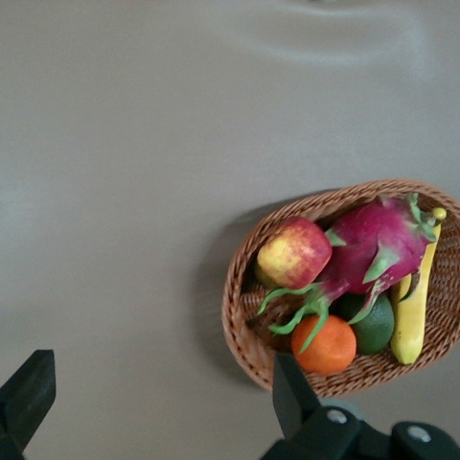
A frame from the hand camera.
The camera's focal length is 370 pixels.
Prompt: With the apple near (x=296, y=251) as the goal, is the required motion of the banana to the left or to the right in the image?
Response: Left.

Prompt: Quick check: if the gripper pushes 30 cm straight ahead, do the fingertips go beyond the apple? True or false?
Response: True.

